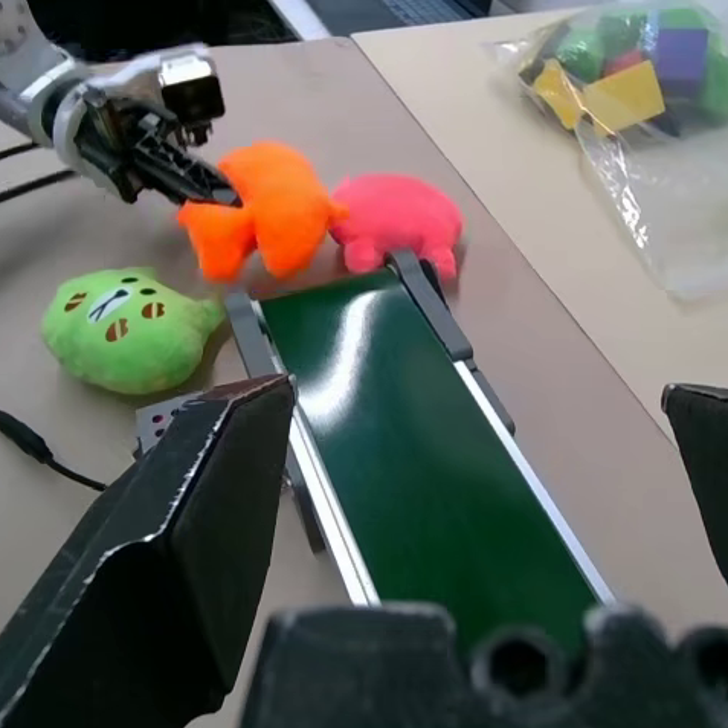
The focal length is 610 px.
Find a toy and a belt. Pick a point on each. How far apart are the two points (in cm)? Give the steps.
Toy: at (272, 206), depth ≈ 36.9 cm
Belt: at (403, 460), depth ≈ 28.6 cm
Gap in the image plane ≈ 16.6 cm
Depth gap = 36.9 - 28.6 = 8.3 cm
Total distance = sqrt(gap in the image plane^2 + depth gap^2) = sqrt(16.6^2 + 8.3^2) = 18.6 cm
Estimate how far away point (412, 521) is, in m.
0.266
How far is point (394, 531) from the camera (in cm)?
26.1
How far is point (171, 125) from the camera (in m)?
0.372
